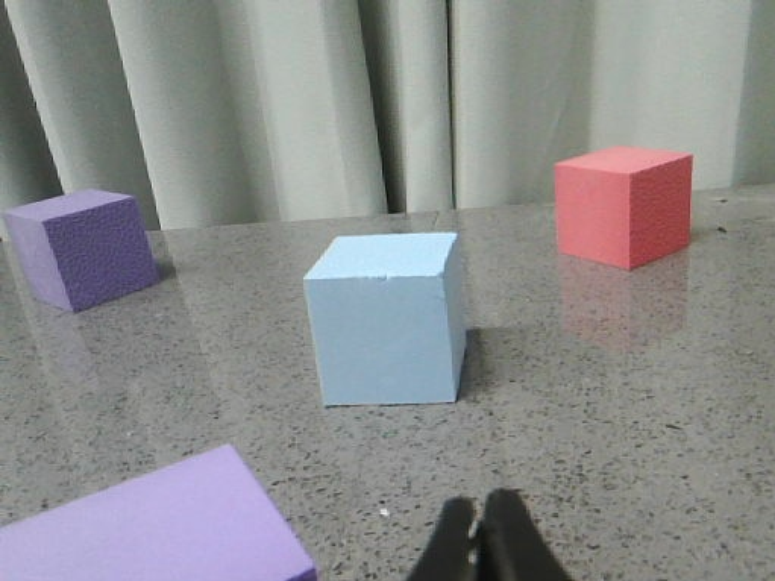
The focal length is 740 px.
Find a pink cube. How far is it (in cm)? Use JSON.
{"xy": [622, 196], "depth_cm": 44.1}
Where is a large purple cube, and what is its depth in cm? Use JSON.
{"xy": [82, 249], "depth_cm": 46.5}
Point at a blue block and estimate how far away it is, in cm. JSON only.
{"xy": [382, 292], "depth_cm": 30.9}
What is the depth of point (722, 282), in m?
0.427
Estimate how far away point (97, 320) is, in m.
0.453
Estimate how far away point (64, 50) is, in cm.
60.6
